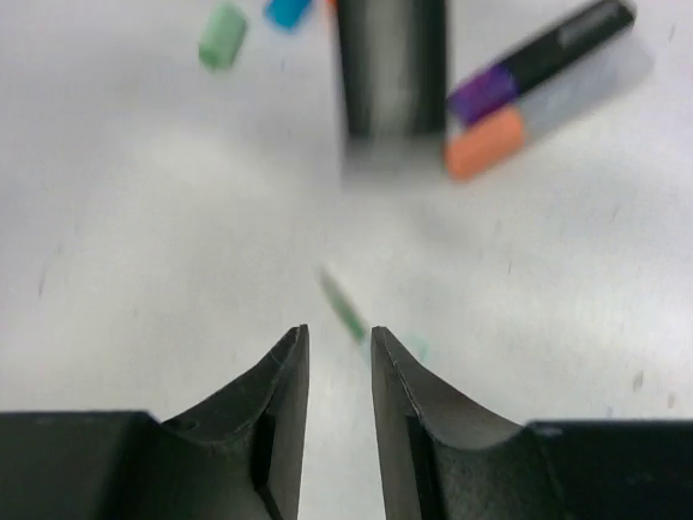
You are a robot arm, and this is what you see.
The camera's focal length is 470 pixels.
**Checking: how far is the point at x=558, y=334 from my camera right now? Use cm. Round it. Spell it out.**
Twenty-four centimetres

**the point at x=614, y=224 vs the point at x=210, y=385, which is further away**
The point at x=210, y=385

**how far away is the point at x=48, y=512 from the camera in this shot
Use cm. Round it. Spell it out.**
Three centimetres

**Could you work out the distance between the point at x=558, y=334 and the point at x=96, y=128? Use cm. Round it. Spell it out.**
Thirty-seven centimetres

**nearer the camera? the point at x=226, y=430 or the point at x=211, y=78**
The point at x=226, y=430

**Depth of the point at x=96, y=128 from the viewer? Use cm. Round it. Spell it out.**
Thirty-eight centimetres

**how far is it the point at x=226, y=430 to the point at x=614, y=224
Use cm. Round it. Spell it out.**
Twenty-three centimetres

